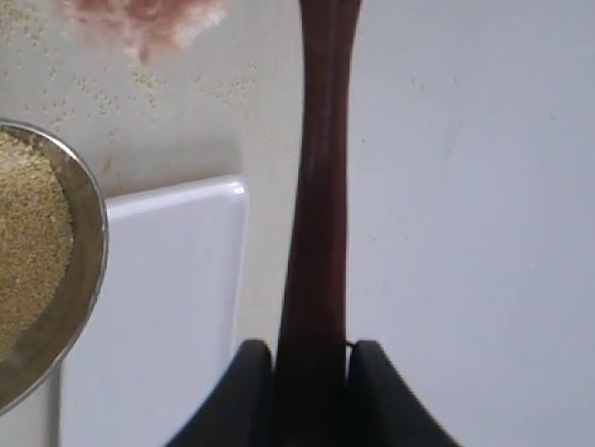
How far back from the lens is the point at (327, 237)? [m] around 0.109 metres
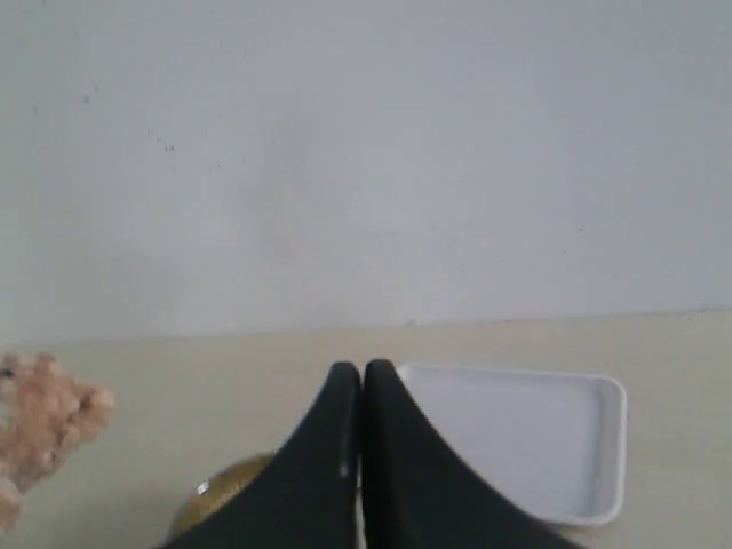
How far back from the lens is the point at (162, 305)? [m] around 0.915 metres
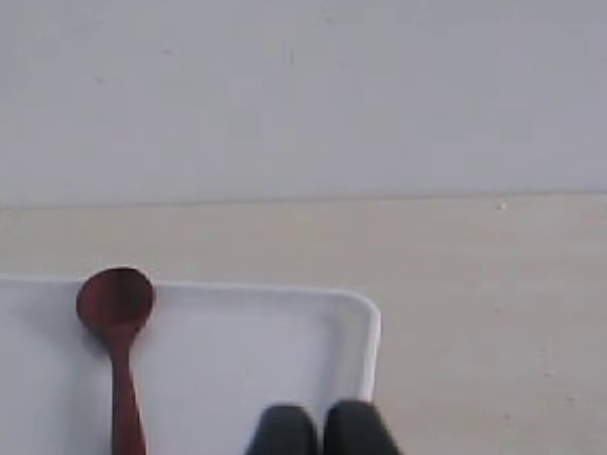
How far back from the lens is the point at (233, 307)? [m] around 0.575 metres
